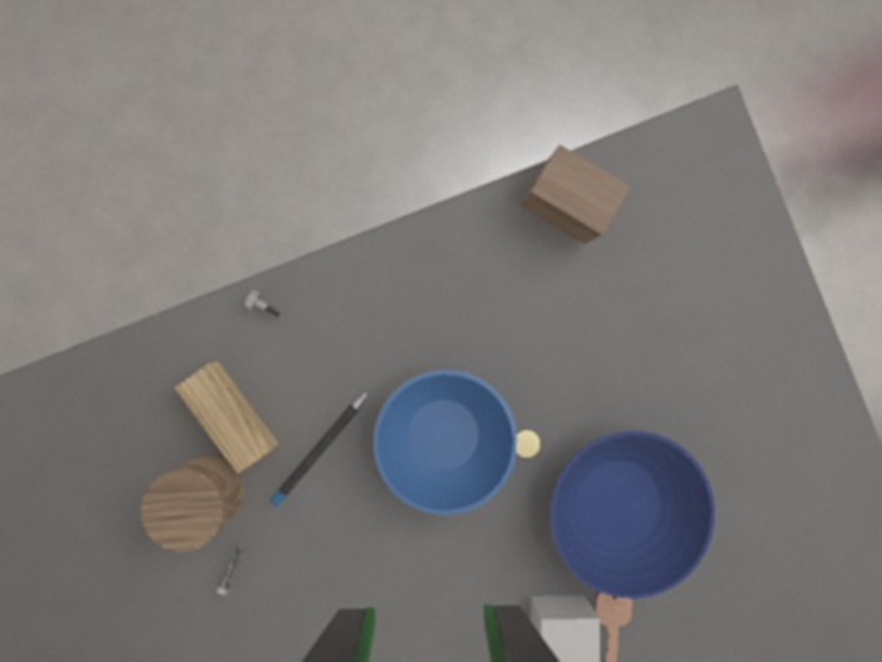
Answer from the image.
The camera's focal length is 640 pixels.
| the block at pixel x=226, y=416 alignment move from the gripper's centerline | Left: 0.142 m, up: 0.010 m. |
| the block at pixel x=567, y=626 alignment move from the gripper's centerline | Right: 0.096 m, down: 0.134 m. |
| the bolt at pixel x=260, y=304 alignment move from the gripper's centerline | Left: 0.121 m, up: 0.089 m. |
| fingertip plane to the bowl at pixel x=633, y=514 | 0.311 m. |
